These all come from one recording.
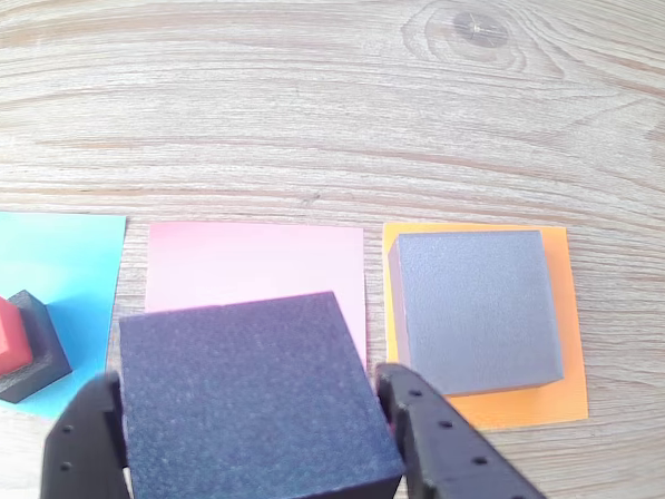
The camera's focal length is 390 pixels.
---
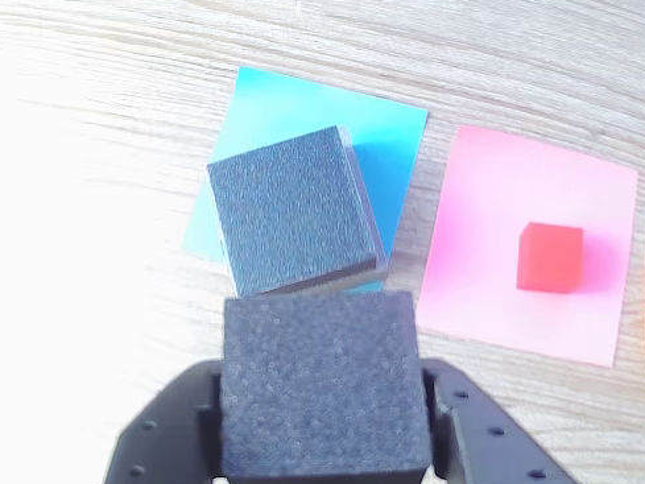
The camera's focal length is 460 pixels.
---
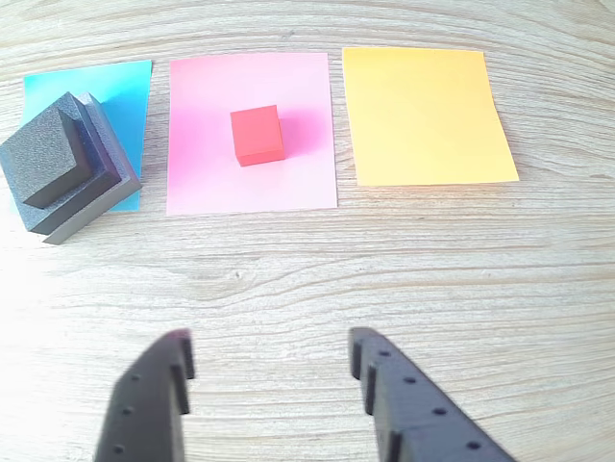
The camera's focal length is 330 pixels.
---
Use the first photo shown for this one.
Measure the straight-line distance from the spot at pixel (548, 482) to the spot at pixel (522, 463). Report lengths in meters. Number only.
0.019
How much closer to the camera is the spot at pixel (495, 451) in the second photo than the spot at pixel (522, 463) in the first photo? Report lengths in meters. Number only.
0.165
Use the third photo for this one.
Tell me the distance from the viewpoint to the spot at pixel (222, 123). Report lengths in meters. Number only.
0.354
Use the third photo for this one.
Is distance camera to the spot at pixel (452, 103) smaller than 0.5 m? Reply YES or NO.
YES.
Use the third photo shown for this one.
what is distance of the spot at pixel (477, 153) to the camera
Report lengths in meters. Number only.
0.338
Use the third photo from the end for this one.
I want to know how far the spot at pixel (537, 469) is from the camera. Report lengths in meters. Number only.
0.253
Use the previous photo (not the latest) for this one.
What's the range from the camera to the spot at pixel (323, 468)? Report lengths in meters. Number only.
0.102
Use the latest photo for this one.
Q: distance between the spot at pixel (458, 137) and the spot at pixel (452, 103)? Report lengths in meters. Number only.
0.040
